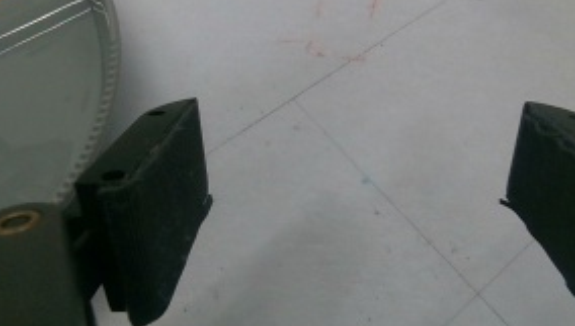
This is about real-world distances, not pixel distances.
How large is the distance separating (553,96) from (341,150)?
0.277 feet

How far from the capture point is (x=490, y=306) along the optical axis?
12.5cm

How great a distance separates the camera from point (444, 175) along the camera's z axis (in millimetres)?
147

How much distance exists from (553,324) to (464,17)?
12.3 cm

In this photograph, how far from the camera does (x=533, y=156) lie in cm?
9.2

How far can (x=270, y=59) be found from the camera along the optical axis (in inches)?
6.92

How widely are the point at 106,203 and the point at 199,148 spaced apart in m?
0.035

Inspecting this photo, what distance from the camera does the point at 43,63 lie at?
181mm

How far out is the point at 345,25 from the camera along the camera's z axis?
182 mm

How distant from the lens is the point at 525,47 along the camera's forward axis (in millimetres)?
169

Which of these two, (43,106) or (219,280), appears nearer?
(219,280)

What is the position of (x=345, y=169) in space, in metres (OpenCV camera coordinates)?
(0.020, 0.002, 0.151)

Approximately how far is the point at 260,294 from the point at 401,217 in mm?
51

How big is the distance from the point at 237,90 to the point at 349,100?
0.139ft

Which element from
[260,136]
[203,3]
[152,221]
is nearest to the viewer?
[152,221]

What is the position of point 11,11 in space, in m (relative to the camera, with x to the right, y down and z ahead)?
(-0.113, -0.062, 0.193)

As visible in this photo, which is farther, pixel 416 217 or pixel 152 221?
pixel 416 217

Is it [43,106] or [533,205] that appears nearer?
[533,205]

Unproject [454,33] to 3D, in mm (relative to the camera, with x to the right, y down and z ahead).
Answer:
(69, -53, 175)

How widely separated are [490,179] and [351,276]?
0.059 meters

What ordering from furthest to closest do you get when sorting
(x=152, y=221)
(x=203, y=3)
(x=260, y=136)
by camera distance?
(x=203, y=3) > (x=260, y=136) > (x=152, y=221)

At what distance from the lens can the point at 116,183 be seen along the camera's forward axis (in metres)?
0.075

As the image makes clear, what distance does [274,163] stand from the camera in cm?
15.4
